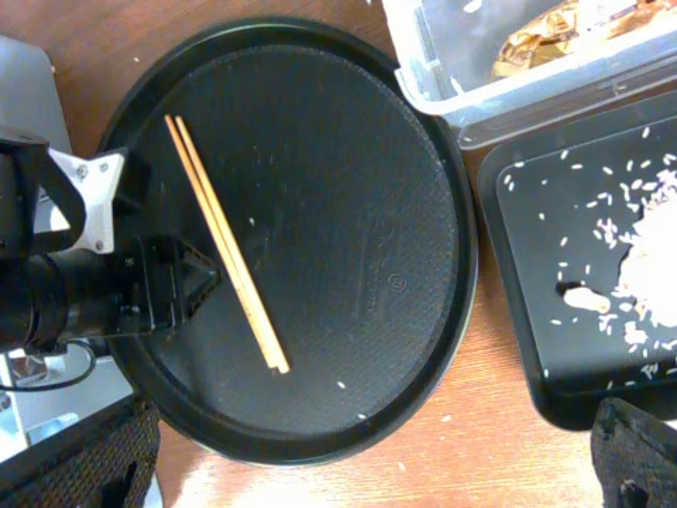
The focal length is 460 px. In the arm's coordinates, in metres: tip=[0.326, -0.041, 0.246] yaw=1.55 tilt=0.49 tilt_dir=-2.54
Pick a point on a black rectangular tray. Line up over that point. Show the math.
Black rectangular tray: pixel (576, 359)
Going straight down, the gripper lands at: (474, 291)
Gap right in the picture ~ 0.068 m
Gap up in the picture ~ -0.047 m
Picture right, in the arm's axes = (cos(yaw), sin(yaw)) = (cos(1.55), sin(1.55)) = (0.021, 1.000)
Picture up, in the arm's axes = (-sin(yaw), cos(yaw)) = (-1.000, 0.021)
Move = gap right * picture right + gap up * picture up = 0.068 * (0.021, 1.000) + (-0.047) * (-1.000, 0.021) = (0.048, 0.067) m
Target = tip + move = (0.326, -0.041) + (0.048, 0.067) = (0.374, 0.026) m
Length of the move = sqrt(0.048**2 + 0.067**2) = 0.082 m
Lined up to begin with (within 0.02 m)? 0.082 >= 0.02, so no
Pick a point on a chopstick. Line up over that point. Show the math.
Chopstick: pixel (212, 210)
Going straight down, the gripper lands at: (474, 291)
Gap right in the picture ~ -0.227 m
Gap up in the picture ~ 0.059 m
Picture right, in the arm's axes = (cos(yaw), sin(yaw)) = (cos(1.55), sin(1.55)) = (0.021, 1.000)
Picture up, in the arm's axes = (-sin(yaw), cos(yaw)) = (-1.000, 0.021)
Move = gap right * picture right + gap up * picture up = -0.227 * (0.021, 1.000) + 0.059 * (-1.000, 0.021) = (-0.064, -0.226) m
Target = tip + move = (0.326, -0.041) + (-0.064, -0.226) = (0.262, -0.267) m
Length of the move = sqrt((-0.064)**2 + (-0.226)**2) = 0.235 m
Lined up to begin with (within 0.02 m)? 0.235 >= 0.02, so no
